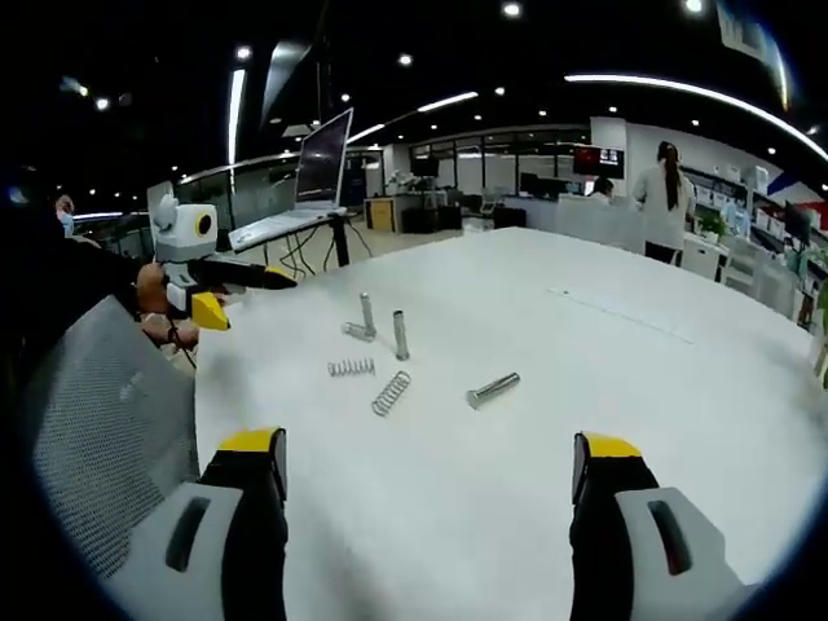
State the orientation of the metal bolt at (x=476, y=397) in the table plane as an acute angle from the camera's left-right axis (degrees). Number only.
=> 20
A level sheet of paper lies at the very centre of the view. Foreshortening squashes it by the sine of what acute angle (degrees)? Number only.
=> 25
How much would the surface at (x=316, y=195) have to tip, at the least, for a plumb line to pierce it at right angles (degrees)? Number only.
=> 79
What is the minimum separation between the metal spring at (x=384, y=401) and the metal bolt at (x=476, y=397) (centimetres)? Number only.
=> 6.4
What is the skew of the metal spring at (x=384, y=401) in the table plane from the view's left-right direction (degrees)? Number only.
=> 61
